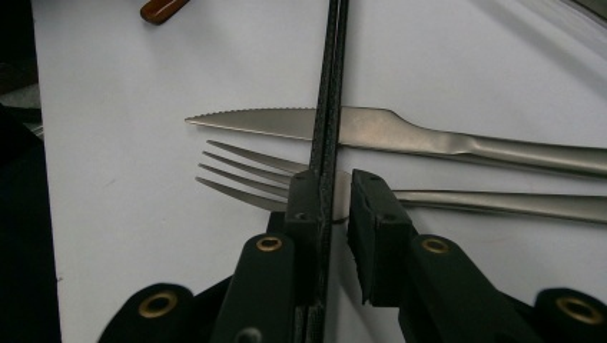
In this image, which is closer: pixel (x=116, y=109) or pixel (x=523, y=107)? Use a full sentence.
Weighing pixel (x=116, y=109) against pixel (x=523, y=107) for camera distance, the nearer is pixel (x=523, y=107).
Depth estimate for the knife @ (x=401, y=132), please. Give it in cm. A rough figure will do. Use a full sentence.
The estimated depth of the knife @ (x=401, y=132) from the camera is 13 cm.
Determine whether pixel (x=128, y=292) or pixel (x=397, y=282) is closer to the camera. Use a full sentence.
Between pixel (x=128, y=292) and pixel (x=397, y=282), the one more in the foreground is pixel (x=397, y=282).
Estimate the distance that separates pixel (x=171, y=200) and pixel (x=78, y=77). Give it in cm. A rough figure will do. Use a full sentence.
The actual distance between pixel (x=171, y=200) and pixel (x=78, y=77) is close to 12 cm.
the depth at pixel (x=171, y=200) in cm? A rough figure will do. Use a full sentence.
In this image, the depth of pixel (x=171, y=200) is roughly 14 cm.
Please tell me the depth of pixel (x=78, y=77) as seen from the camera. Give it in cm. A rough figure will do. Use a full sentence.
Relative to the camera, pixel (x=78, y=77) sits at a depth of 19 cm.
